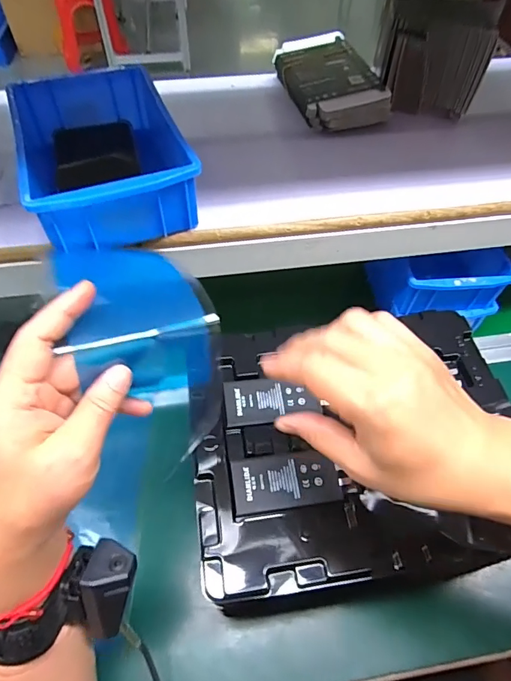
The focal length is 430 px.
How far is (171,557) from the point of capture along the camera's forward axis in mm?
445

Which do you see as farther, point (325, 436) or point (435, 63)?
point (435, 63)

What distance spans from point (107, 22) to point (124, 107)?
2.37m

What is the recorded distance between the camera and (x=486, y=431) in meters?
0.23

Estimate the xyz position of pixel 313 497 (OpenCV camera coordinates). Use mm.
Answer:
(45, 123, 338)

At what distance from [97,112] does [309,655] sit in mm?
557

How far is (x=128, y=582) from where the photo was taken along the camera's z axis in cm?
27.5

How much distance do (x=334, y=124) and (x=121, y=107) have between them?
22.2cm

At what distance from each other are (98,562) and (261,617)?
205mm

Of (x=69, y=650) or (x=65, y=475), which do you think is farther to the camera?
(x=69, y=650)

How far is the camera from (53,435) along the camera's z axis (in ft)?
0.76

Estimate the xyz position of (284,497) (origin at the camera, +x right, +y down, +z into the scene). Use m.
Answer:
(0.023, 0.122, 0.337)

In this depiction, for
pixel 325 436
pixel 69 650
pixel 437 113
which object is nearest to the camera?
pixel 325 436

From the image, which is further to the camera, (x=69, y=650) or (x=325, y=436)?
(x=69, y=650)

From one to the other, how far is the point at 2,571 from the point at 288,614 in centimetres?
27.7

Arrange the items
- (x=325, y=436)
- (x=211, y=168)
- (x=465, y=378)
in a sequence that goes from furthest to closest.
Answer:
1. (x=211, y=168)
2. (x=465, y=378)
3. (x=325, y=436)

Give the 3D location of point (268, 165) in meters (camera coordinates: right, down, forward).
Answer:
(0.014, -0.186, 0.457)

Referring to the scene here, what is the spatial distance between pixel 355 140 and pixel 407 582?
465 mm

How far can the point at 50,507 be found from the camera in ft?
0.74

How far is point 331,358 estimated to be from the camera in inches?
9.07

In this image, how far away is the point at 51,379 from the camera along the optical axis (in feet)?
0.80

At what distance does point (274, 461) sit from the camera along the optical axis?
13.90 inches

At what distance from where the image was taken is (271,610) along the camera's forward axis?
1.341 feet
